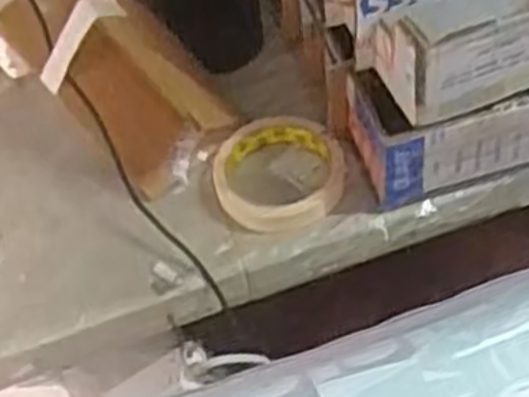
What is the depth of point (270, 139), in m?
0.691
